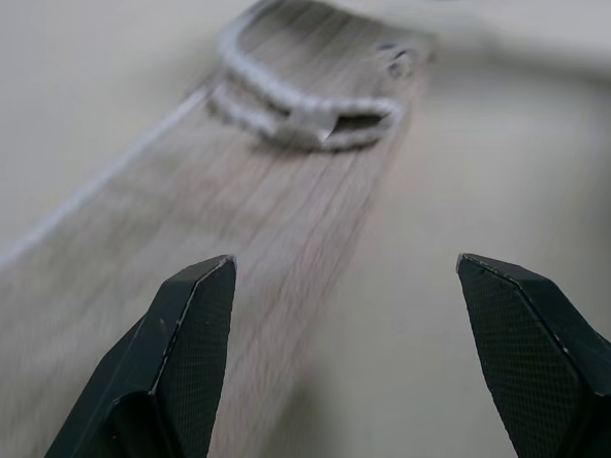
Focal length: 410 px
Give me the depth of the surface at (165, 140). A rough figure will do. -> About 214 mm.
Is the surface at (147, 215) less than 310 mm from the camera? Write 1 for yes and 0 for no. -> 1
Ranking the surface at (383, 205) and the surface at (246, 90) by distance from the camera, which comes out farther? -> The surface at (246, 90).
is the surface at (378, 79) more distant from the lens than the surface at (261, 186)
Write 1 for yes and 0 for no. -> 1
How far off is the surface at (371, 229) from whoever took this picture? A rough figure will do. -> About 174 mm.
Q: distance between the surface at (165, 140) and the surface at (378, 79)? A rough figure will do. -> About 130 mm.
